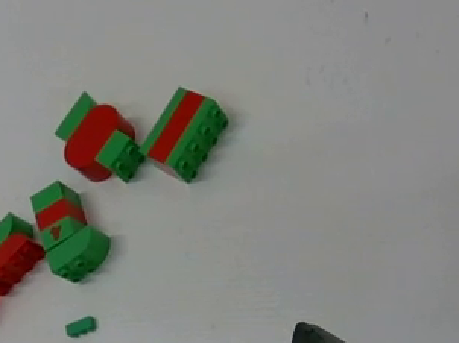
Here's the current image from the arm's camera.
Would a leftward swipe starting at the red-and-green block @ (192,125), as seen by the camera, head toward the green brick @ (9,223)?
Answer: yes
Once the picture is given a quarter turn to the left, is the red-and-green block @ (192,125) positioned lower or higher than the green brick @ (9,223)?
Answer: higher
